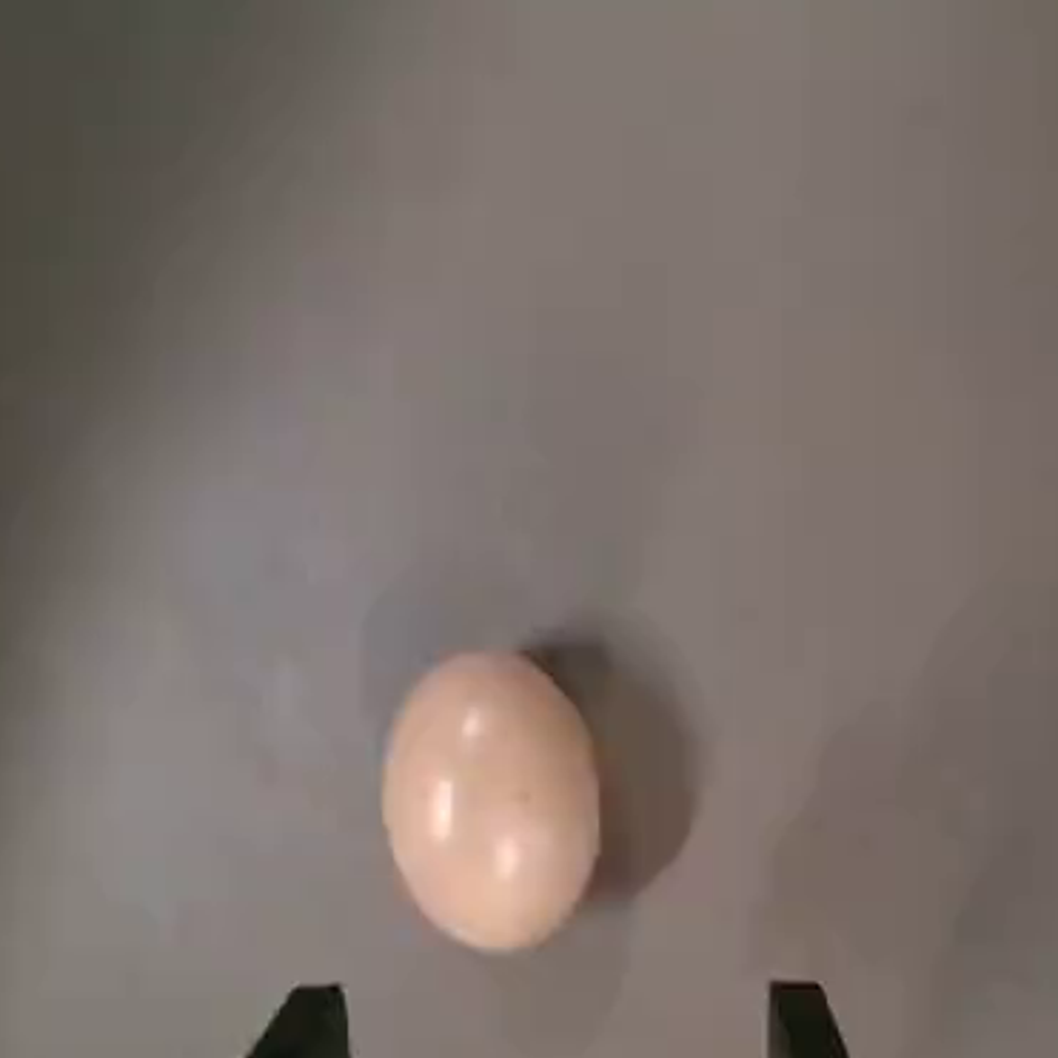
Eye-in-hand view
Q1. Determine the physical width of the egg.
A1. About 4.2 centimetres across.

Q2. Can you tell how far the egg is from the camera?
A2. Depth: 20.8 centimetres.

